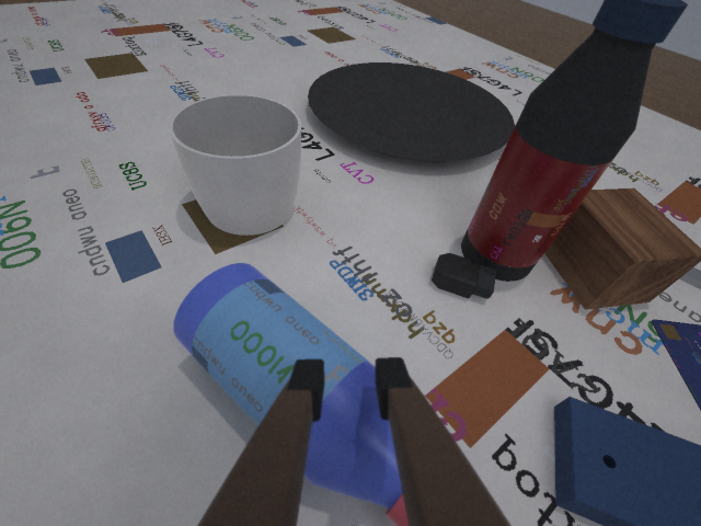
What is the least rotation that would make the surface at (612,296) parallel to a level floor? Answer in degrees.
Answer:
roughly 90°
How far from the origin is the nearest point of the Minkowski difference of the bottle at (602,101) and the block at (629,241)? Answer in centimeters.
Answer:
roughly 1.2 cm
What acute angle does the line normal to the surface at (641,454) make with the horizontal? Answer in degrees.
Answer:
roughly 90°
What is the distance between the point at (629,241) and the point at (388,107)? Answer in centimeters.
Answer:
roughly 28.1 cm
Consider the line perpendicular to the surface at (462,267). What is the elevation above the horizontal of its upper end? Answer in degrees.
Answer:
roughly 90°
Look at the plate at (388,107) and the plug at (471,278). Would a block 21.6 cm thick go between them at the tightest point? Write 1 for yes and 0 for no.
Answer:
0
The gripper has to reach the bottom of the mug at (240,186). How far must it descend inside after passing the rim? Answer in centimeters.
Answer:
roughly 6.3 cm
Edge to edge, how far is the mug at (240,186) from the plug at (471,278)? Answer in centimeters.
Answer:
roughly 11.2 cm
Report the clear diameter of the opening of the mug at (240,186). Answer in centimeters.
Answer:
roughly 7.7 cm
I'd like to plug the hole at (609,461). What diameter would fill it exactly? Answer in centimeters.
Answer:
roughly 0.6 cm
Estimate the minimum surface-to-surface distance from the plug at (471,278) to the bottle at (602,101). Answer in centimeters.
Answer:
roughly 0.5 cm
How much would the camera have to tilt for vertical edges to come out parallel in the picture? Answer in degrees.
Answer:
roughly 48°
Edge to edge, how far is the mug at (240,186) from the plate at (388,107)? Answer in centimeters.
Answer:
roughly 7.6 cm
